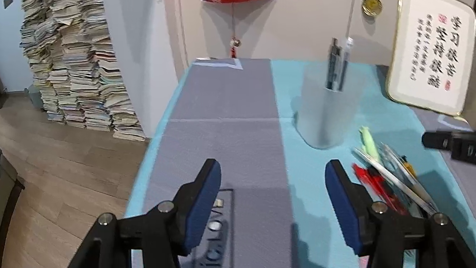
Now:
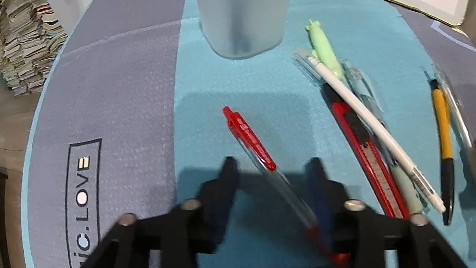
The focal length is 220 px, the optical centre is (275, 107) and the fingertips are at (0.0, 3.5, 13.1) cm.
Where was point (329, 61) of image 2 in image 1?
[373, 153]
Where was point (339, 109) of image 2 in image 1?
[377, 179]
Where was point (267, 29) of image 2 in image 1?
[340, 134]
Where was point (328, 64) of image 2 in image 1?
[372, 155]
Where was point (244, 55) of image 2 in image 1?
[324, 147]
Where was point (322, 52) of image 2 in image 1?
[369, 147]
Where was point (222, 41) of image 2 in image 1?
[314, 139]
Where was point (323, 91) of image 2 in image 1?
[369, 170]
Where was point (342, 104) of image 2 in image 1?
[379, 176]
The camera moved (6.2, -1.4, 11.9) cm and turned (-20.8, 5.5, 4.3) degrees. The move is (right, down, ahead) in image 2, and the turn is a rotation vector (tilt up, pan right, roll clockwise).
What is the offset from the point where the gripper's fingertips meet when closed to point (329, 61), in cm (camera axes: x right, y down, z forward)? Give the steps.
In image 1: (373, 153)
Lens distortion: too large to triangulate
Estimated depth ≈ 16.1 cm
Right of the camera ≈ 4.1 cm
Down from the camera ≈ -3.5 cm
From the fingertips = (right, down, depth) - fingertips = (4.1, -3.5, 16.1) - (0.0, 3.5, 13.1) = (4.1, -7.0, 3.0) cm
Would closing now pinch that exact spot? no
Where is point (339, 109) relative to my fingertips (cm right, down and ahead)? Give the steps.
In image 1: (377, 179)
Lens distortion: too large to triangulate
Estimated depth ≈ 14.3 cm
Right of the camera = (x - centre x) · depth / focal length = (339 - 275) · 14.3 / 220 = 4.2 cm
Down from the camera = (y - centre y) · depth / focal length = (109 - 107) · 14.3 / 220 = 0.1 cm
From the fingertips = (right, down, depth) - fingertips = (4.2, 0.1, 14.3) - (0.0, 3.5, 13.1) = (4.2, -3.4, 1.2) cm
Would closing now pinch that exact spot? no
